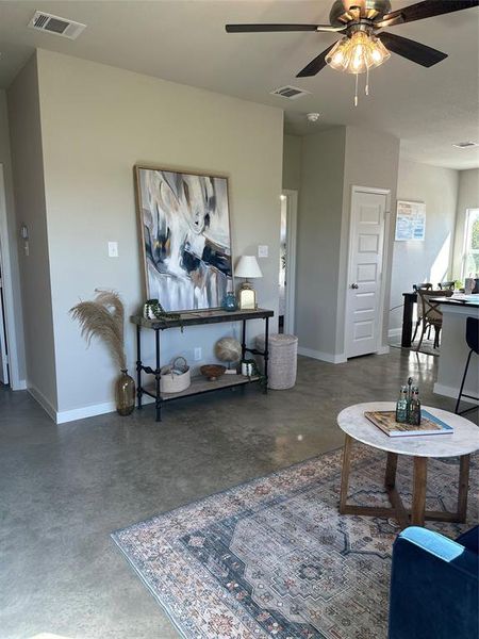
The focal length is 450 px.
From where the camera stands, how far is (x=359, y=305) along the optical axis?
5730mm

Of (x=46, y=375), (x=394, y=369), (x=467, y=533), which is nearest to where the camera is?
(x=467, y=533)

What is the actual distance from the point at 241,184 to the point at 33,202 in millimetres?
1872

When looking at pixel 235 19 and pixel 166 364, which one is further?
pixel 166 364

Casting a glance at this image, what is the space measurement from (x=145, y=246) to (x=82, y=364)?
110 cm

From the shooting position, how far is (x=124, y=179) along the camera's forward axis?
3.70 meters

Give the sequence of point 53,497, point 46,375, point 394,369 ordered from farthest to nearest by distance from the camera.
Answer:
1. point 394,369
2. point 46,375
3. point 53,497

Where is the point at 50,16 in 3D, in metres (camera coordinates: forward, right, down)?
(2.74, -1.14, -1.83)

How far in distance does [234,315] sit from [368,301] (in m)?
2.49

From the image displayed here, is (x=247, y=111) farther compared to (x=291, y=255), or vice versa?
(x=291, y=255)

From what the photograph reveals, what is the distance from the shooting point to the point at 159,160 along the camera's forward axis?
3.86m

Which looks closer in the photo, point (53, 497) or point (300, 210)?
point (53, 497)

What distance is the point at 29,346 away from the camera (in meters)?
4.30

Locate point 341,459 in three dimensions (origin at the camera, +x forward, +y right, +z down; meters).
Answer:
(3.01, 0.68, 0.93)

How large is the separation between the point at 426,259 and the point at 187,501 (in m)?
6.83

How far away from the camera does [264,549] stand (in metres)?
2.12

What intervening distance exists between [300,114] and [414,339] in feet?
12.7

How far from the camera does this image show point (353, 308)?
567 cm

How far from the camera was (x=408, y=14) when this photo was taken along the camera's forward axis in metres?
2.02

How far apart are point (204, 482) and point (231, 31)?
2410mm

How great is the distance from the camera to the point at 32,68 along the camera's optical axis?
3.32m

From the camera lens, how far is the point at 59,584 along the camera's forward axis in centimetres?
190

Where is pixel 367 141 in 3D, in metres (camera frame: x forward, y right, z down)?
(5.43, 1.54, -2.13)
